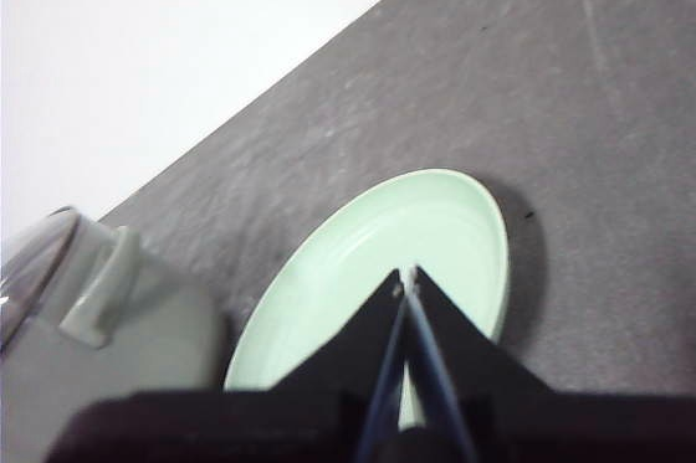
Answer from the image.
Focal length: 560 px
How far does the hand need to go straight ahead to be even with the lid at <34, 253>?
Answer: 278 mm
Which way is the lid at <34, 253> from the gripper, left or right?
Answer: Left
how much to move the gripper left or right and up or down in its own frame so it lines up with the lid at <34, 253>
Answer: 295 mm to the left, 147 mm down
